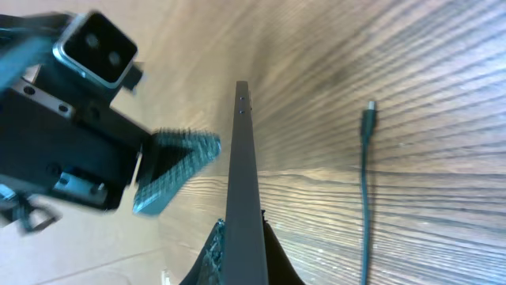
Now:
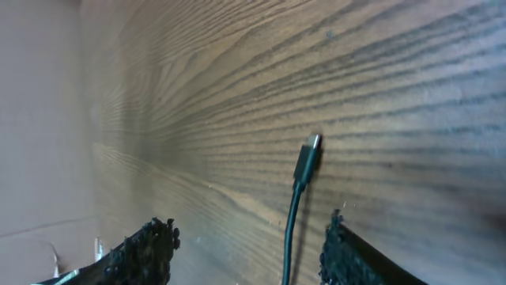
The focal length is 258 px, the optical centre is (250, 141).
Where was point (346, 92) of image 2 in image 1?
[387, 66]
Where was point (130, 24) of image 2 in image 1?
[194, 70]
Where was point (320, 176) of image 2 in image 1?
[379, 130]
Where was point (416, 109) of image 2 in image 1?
[438, 63]
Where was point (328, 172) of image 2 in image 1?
[384, 125]
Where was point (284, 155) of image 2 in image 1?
[347, 125]
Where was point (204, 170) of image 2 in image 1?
[277, 162]
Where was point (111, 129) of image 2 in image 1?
hidden
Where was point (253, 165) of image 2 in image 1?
[322, 142]
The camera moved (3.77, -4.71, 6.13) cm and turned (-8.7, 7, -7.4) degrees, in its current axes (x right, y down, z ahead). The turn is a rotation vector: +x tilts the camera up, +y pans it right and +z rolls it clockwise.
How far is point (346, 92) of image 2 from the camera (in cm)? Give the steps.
In image 1: (387, 66)
Lens distortion: small
With the camera's turn undone = (387, 66) rotated by (8.7, -7, 7.4) degrees = (365, 44)
Shift in y = 44 − 92 = -48 px
Pixels from centre = 44 − 141 = -97 px
Depth = (focal length × move down − pixels from centre × move ahead) ÷ shift = (258 × (-4.71) − (-97) × 6.13) ÷ (-48) = (-1215.18 − (-594.61)) ÷ (-48) = -620.57 ÷ (-48) = 12.9 cm
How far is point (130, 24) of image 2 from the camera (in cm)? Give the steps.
In image 1: (194, 70)
Lens distortion: small
With the camera's turn undone = (194, 70) rotated by (8.7, -7, 7.4) degrees = (169, 13)
Shift in x = 169 − 130 = 39 px
Pixels from centre = 169 − 250 = -81 px
Depth = (focal length × move right − pixels from centre × move ahead) ÷ shift = (258 × 3.77 − (-81) × 6.13) ÷ 39 = (972.66 − (-496.53)) ÷ 39 = 1469.19 ÷ 39 = 37.7 cm
